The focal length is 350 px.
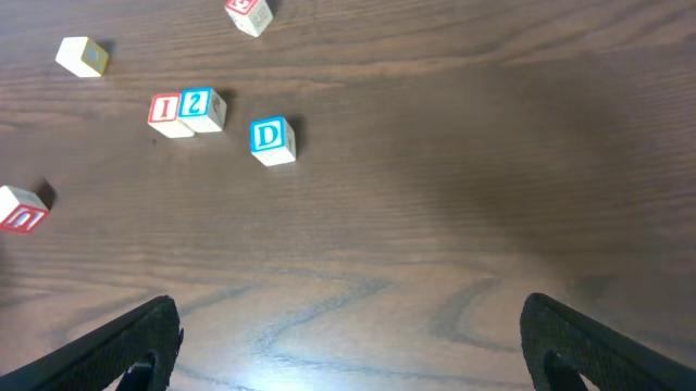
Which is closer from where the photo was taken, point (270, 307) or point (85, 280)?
point (270, 307)

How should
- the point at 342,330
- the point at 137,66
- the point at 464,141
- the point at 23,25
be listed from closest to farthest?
the point at 342,330 → the point at 464,141 → the point at 137,66 → the point at 23,25

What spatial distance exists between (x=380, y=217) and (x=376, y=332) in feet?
0.288

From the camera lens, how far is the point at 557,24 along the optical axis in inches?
12.03

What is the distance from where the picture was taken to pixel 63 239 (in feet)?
1.107

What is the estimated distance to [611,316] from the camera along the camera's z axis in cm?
23.7

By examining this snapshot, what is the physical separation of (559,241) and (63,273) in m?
0.427

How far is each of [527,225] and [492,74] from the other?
0.134 meters

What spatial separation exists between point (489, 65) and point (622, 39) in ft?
0.351

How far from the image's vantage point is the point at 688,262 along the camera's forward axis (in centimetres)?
23.8

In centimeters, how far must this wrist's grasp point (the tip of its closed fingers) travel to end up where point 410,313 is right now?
18.2

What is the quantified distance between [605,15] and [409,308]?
0.980 feet

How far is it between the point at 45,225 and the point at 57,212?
1.6cm

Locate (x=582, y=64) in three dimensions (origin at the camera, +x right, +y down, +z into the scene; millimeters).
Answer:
(198, -108, 291)

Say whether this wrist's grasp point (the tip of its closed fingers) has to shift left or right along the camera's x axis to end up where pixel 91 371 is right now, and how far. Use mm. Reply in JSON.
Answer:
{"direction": "left", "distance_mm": 48}

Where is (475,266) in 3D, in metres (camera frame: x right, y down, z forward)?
(0.097, 0.054, 0.262)

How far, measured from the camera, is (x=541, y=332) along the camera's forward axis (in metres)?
0.084

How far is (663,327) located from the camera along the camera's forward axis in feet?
0.754

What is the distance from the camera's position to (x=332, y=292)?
10.86 inches

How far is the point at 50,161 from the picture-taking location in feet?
1.209

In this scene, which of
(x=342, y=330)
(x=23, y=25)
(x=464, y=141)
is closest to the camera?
(x=342, y=330)

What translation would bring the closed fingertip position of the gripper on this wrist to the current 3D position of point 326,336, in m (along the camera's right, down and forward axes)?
(-0.013, 0.073, 0.173)

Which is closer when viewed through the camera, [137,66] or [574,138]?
[574,138]

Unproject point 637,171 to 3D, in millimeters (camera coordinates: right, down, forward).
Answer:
(218, -17, 260)

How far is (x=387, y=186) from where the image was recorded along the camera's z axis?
0.292 m

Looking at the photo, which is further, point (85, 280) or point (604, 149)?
point (85, 280)

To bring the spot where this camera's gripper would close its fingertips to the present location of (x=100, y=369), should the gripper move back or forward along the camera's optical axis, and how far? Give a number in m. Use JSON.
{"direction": "back", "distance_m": 0.026}
